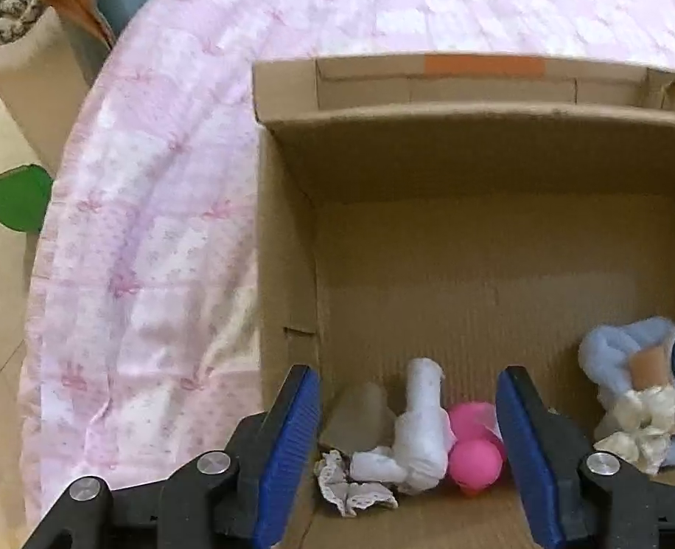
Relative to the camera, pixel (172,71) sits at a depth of 373 mm.
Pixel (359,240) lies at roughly 271 mm from the camera.
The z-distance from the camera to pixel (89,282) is 301 mm.
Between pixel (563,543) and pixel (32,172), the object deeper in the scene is pixel (32,172).
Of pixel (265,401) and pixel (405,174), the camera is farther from pixel (405,174).
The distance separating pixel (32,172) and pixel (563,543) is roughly 1085 mm.
